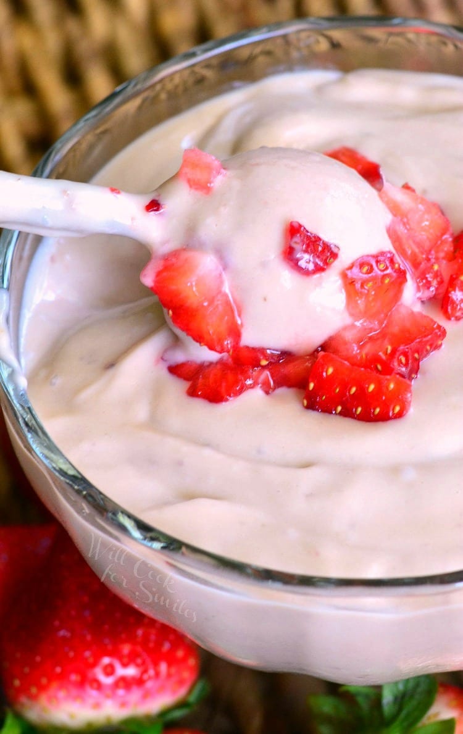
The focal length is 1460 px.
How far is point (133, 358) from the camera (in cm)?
26.2
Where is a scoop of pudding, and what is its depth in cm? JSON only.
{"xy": [265, 231], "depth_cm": 25.4}
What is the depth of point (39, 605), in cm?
30.8
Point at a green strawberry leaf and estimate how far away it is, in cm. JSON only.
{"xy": [186, 702], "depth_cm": 30.9}
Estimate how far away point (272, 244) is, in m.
0.254
